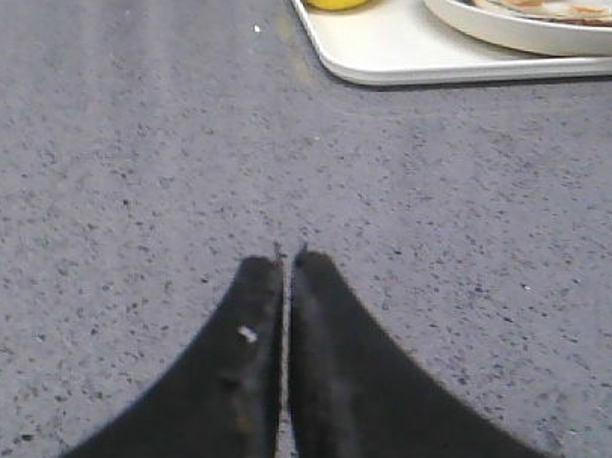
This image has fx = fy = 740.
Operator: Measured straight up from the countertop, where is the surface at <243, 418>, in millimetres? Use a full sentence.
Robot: Measured up from the countertop, the surface at <243, 418> is at 118 mm.
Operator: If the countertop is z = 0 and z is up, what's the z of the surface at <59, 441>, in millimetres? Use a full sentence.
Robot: The surface at <59, 441> is 0 mm above the countertop.
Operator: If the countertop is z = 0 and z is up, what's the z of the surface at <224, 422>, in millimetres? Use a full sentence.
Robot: Relative to the countertop, the height of the surface at <224, 422> is 119 mm.
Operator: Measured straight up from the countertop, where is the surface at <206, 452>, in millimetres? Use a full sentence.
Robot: Measured up from the countertop, the surface at <206, 452> is at 121 mm.
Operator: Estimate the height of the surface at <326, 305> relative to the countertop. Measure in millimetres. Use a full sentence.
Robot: Measured up from the countertop, the surface at <326, 305> is at 112 mm.
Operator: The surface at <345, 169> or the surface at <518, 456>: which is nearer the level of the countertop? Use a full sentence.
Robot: The one that's lower is the surface at <345, 169>.
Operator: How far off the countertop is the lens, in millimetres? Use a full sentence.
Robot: The lens's height over the countertop is 177 mm.
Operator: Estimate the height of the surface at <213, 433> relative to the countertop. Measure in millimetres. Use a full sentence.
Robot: Relative to the countertop, the height of the surface at <213, 433> is 120 mm.
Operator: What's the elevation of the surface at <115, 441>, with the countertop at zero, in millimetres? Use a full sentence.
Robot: The surface at <115, 441> is 120 mm above the countertop.
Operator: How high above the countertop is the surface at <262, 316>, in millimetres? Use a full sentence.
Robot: Measured up from the countertop, the surface at <262, 316> is at 110 mm.
